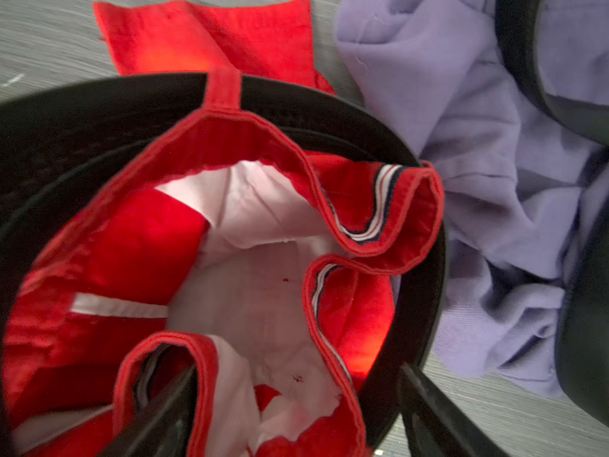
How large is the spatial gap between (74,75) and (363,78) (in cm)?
21.4

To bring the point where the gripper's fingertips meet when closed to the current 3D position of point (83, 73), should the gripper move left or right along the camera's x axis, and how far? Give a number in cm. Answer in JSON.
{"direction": "left", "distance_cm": 16.9}

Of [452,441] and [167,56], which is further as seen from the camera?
[167,56]

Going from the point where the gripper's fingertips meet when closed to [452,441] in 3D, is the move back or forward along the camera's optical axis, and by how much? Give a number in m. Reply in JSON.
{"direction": "back", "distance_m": 0.031}

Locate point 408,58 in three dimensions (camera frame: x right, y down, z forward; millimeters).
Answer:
(63, -95, 154)

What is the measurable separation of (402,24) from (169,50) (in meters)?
0.153

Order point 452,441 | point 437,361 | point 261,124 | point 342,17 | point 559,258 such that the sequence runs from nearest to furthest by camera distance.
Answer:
point 452,441 < point 261,124 < point 342,17 < point 559,258 < point 437,361

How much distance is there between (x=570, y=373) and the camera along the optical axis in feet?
0.598

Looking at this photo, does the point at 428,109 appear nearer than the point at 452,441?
No

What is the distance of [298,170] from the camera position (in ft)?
0.368

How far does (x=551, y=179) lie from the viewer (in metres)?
0.181

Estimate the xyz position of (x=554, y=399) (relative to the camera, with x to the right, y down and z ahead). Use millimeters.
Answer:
(214, 136, 217)

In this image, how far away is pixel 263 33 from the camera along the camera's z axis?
0.605 ft

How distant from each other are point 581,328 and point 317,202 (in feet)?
0.675

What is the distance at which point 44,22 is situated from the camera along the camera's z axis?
0.642 ft

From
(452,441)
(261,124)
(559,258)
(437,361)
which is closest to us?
(452,441)

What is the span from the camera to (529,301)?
0.587 ft

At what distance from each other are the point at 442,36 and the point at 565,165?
4.87 inches

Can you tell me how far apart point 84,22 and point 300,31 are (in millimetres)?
164

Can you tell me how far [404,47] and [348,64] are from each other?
0.034 meters

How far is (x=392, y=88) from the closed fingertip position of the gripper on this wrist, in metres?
0.157

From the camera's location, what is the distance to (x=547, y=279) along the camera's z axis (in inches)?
7.36

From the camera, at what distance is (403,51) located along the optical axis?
15.4 centimetres

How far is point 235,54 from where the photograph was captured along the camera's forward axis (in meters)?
0.184

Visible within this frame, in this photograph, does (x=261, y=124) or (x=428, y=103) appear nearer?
(x=261, y=124)

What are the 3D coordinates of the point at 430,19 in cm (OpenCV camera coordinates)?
(7.7, -11.9, 15.6)

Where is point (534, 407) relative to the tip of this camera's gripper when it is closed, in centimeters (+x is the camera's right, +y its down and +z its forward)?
(19.6, 9.2, 12.2)
